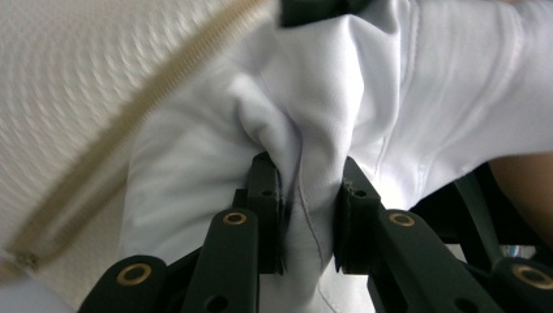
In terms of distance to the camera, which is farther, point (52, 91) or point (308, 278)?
point (52, 91)

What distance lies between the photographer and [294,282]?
90 millimetres

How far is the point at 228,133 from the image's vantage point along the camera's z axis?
102mm

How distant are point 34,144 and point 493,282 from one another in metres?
0.187

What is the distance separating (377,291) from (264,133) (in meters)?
0.056

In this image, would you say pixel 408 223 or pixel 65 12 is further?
pixel 65 12

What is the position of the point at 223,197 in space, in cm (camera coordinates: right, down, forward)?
(-1.9, 1.4, 10.0)

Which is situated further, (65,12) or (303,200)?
(65,12)

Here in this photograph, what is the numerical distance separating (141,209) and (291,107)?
62 mm

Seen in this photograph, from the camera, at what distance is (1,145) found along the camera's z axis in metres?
0.132

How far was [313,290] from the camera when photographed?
0.089 meters

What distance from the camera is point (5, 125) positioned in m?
0.134

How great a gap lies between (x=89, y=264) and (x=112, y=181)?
43 millimetres

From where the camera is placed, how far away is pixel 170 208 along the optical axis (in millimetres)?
98

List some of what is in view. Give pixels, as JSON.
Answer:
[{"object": "white garment", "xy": [404, 84]}, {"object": "zip-like ribbed band", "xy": [129, 123]}]

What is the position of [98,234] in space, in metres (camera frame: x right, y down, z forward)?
(-0.093, 0.040, 0.146)

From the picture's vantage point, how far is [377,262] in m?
0.073

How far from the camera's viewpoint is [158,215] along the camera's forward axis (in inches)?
3.84
